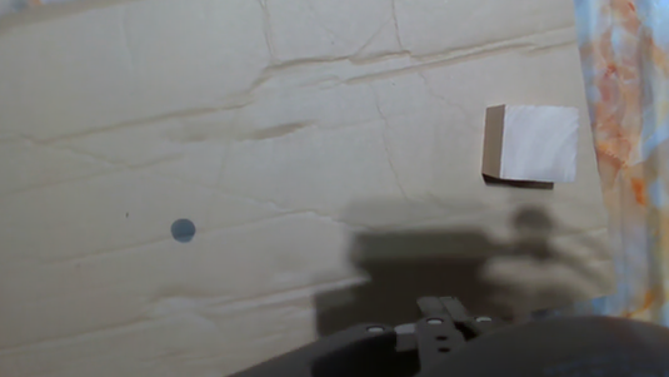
What's the camera's distance to the spot at pixel 268,355? Round it. Answer: 17 in
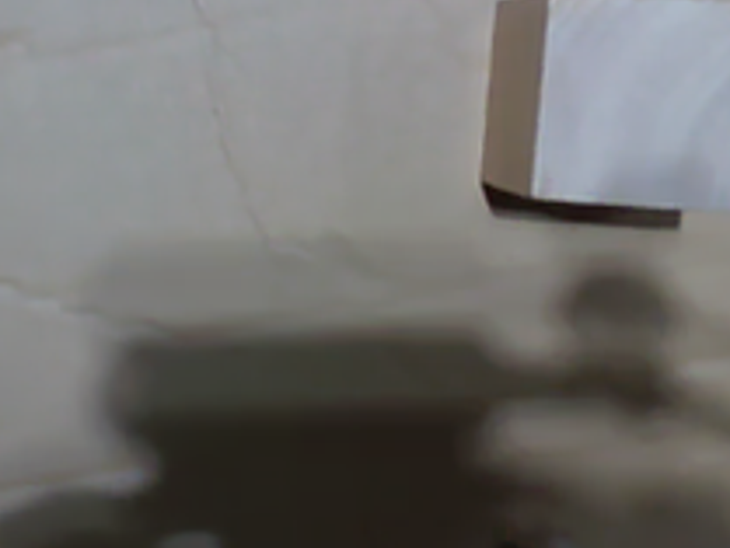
What's the camera's distance to the spot at pixel 714,12? Round it. Answer: 15 in
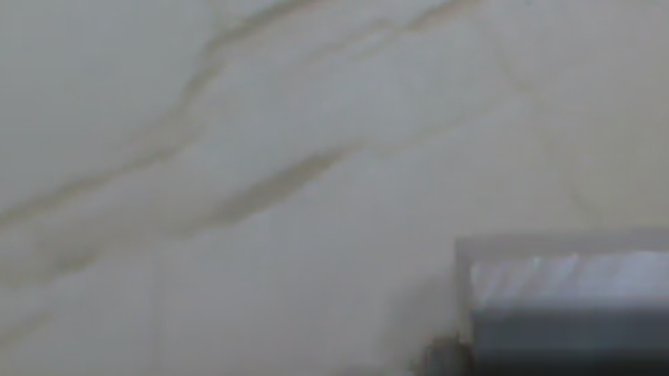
What's the camera's distance to the spot at pixel 64,140? Round it. Answer: 13 in
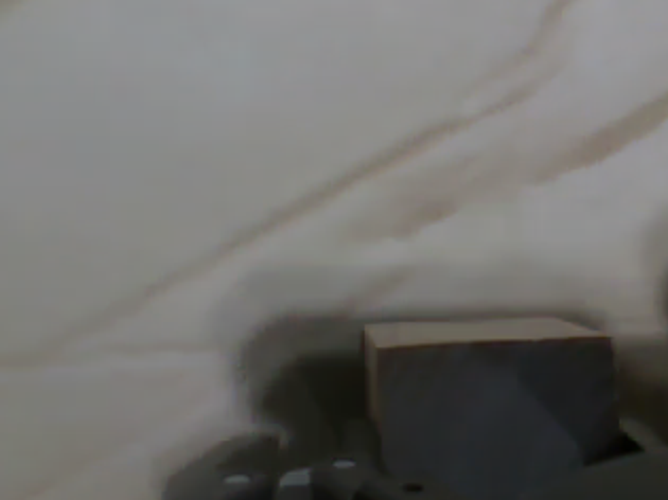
What's the camera's distance to the spot at pixel 198,62? Round it. Answer: 10 in
